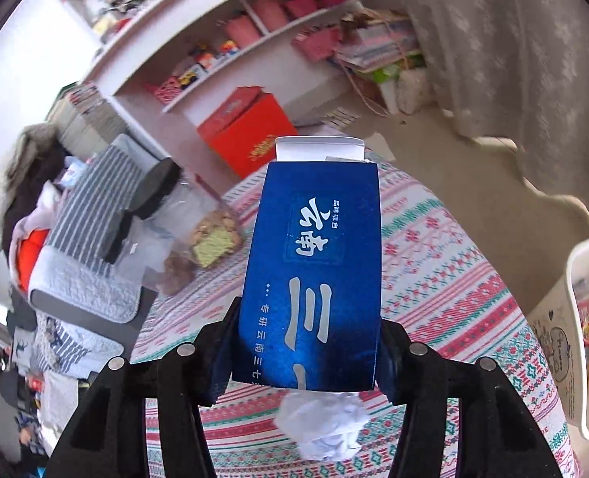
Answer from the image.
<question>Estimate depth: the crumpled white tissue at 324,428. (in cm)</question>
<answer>14.0</answer>
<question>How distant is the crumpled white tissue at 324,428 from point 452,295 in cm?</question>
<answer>16.5</answer>
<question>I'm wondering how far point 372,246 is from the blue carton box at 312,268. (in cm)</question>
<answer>2.6</answer>
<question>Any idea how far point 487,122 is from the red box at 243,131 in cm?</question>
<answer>73.1</answer>
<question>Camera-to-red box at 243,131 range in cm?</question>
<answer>72.3</answer>
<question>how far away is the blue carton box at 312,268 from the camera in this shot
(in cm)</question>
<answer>9.6</answer>
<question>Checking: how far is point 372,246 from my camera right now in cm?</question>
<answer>9.5</answer>
